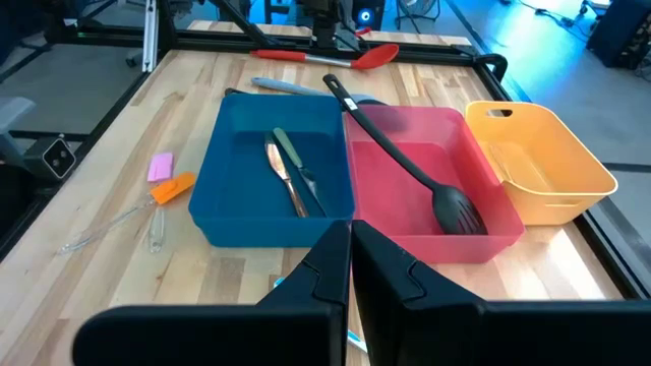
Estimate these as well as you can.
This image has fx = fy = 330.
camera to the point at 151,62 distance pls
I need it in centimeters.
Around 68.8 centimeters.
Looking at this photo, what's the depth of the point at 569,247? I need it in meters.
Around 0.435 meters.
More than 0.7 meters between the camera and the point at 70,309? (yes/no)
No.
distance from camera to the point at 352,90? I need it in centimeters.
Around 68.6 centimeters.
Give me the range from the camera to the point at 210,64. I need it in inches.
Around 28.5 inches.
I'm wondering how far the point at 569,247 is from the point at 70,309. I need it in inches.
Around 23.6 inches.
